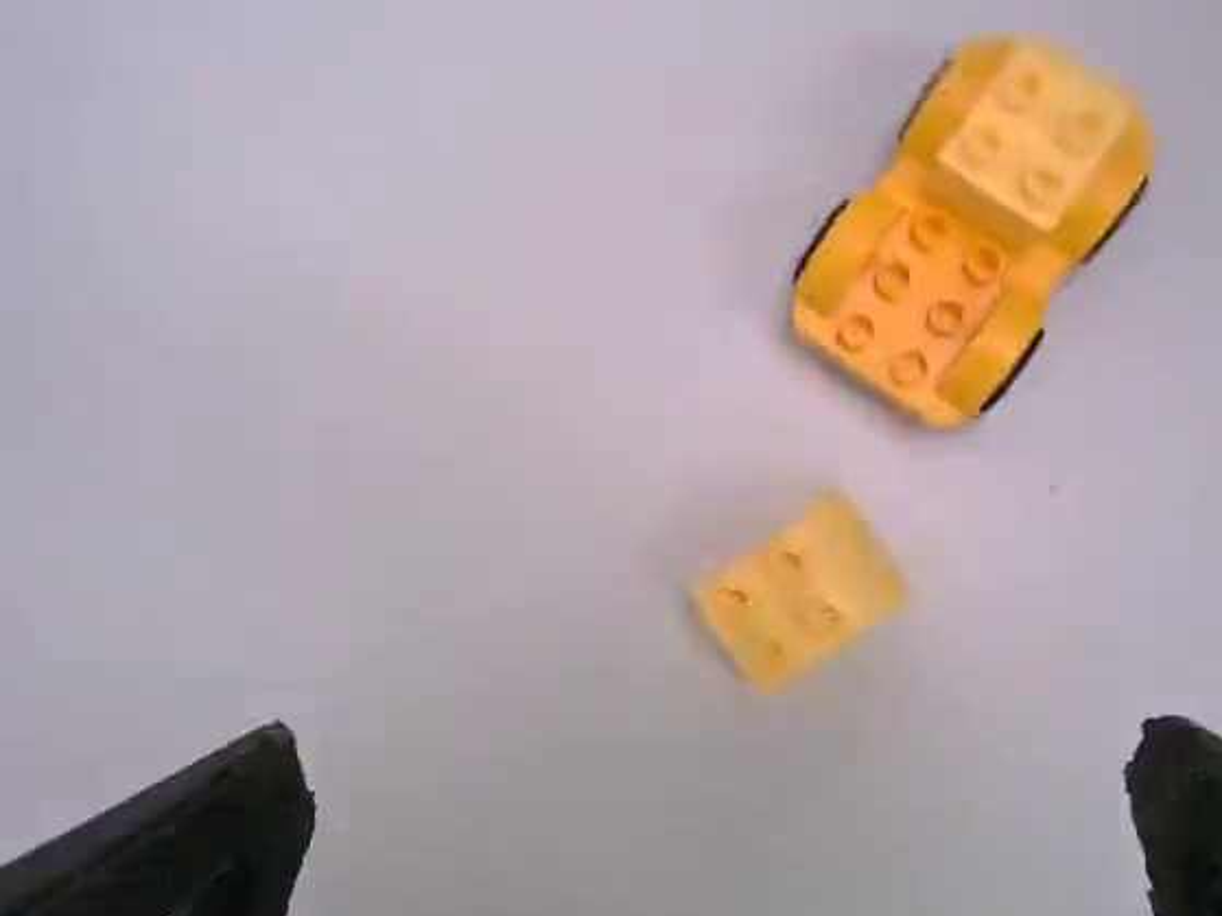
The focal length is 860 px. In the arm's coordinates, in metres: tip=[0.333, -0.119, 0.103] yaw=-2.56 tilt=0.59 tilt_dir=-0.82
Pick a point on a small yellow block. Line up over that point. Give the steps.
Small yellow block: pixel (794, 602)
Going straight down, the gripper lands at: (773, 659)
Gap right in the image ≈ 0.006 m
Gap up in the image ≈ 0.014 m
Image right, in the arm's axes = (cos(yaw), sin(yaw)) = (cos(-2.56), sin(-2.56)) = (-0.836, -0.549)
Image up, in the arm's axes = (-sin(yaw), cos(yaw)) = (0.549, -0.836)
Move = gap right × image right + gap up × image up = 0.006 × (-0.836, -0.549) + 0.014 × (0.549, -0.836) = (0.003, -0.015) m
Goal = tip + move = (0.333, -0.119) + (0.003, -0.015) = (0.336, -0.134) m
Length of the move = √(0.003² + (-0.015)²) = 0.015 m
Lined up before moving (within 0.02 m)? 0.015 < 0.02, so yes
